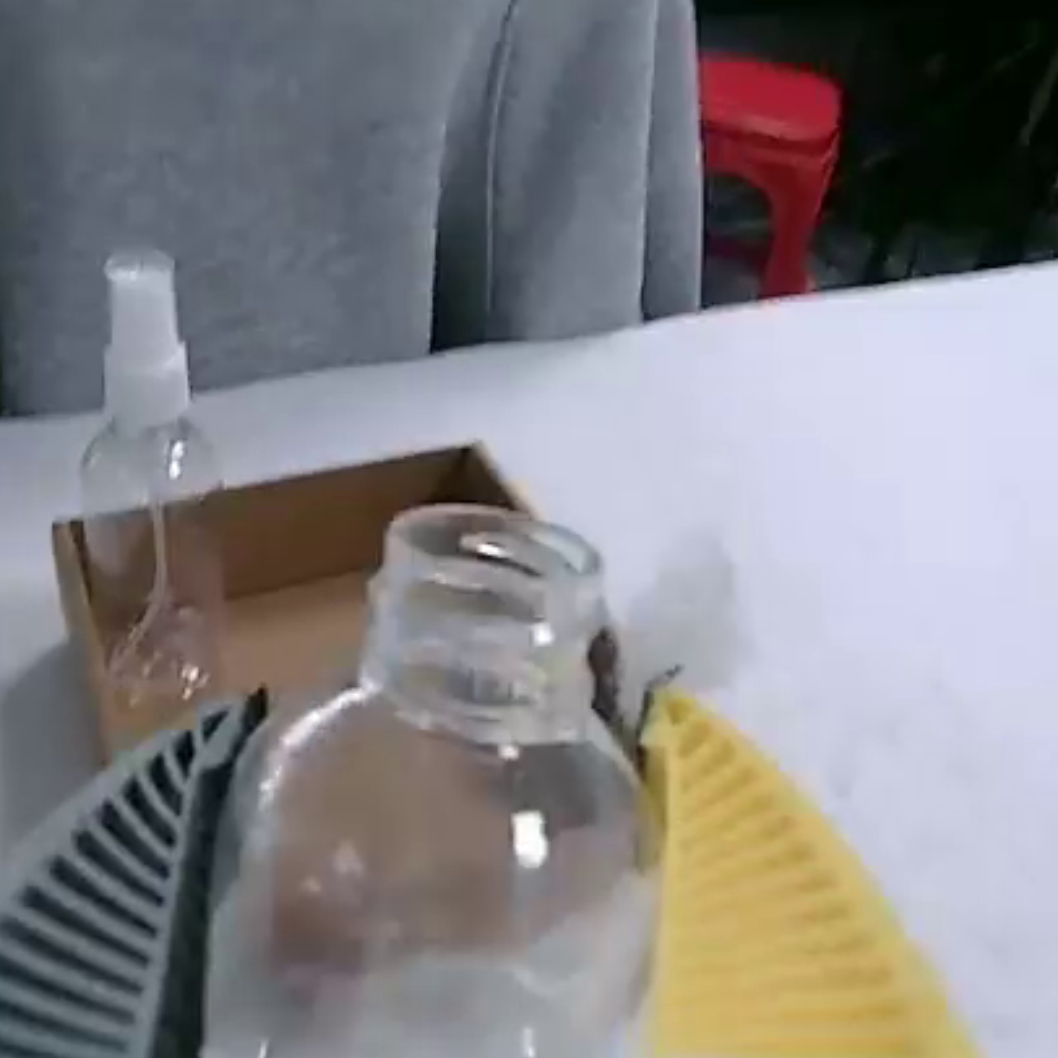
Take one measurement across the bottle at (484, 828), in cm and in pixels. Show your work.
Real span ≈ 4.0 cm
Opposite edges: (222, 820), (651, 834)
Span in pixels = √((651 - 222)² + (834 - 820)²) = 429 px
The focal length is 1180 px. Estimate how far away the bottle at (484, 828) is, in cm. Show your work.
Depth = focal length × real span / span in pixels = 1180 × 4.0 / 429 = 11.0 cm
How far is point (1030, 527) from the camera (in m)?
0.539
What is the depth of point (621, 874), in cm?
10.7
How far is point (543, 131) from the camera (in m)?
0.595
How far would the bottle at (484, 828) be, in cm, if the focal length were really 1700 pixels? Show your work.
Depth = focal length × real span / span in pixels = 1700 × 4.0 / 429 = 15.9 cm
